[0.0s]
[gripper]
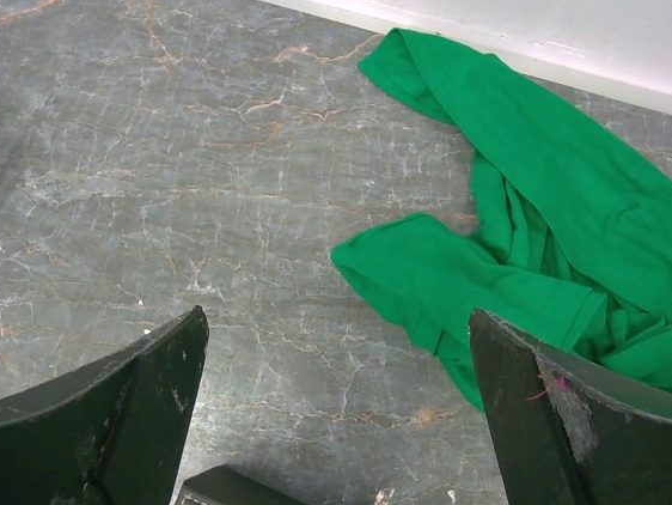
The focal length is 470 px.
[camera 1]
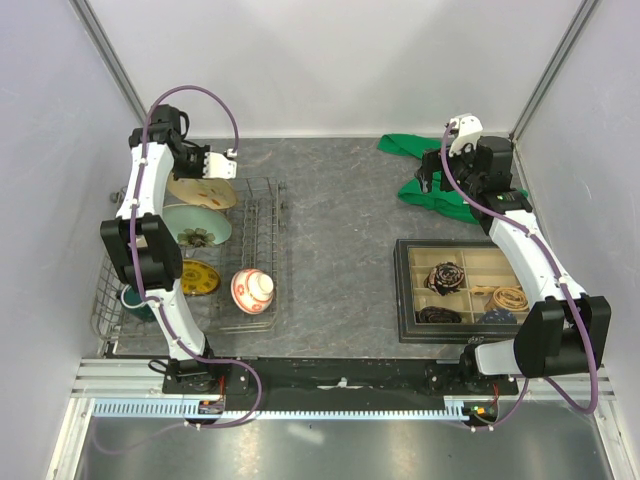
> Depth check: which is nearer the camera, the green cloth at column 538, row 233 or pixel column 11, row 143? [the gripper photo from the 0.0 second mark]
The green cloth at column 538, row 233.
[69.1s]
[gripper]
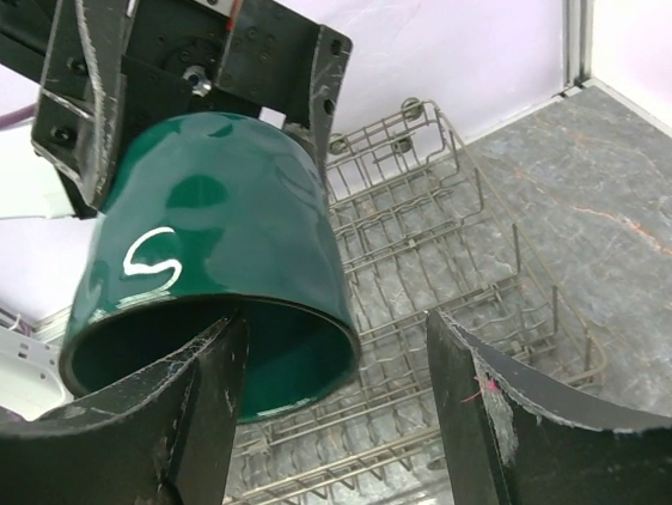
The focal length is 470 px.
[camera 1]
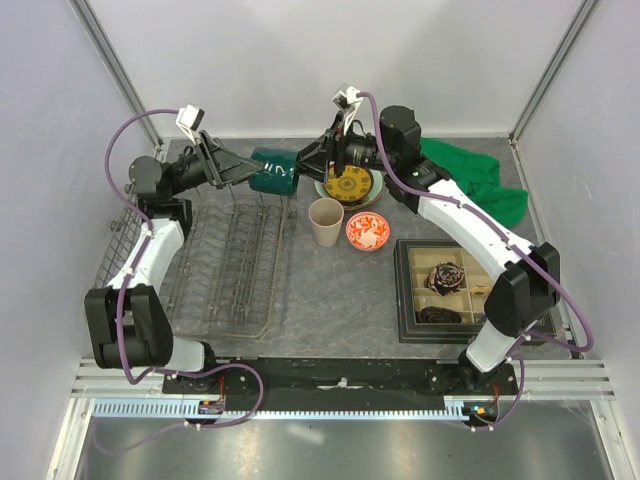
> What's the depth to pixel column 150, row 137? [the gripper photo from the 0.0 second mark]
44.2 cm.
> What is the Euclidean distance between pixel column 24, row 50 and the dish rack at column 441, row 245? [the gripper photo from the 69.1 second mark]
47.5 cm.
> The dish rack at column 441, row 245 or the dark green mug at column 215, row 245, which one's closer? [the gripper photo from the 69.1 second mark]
The dark green mug.
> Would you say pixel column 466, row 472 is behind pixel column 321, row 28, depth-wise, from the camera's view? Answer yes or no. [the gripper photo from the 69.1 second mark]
No.
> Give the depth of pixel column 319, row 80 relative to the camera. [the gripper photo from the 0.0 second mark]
45.4 cm.
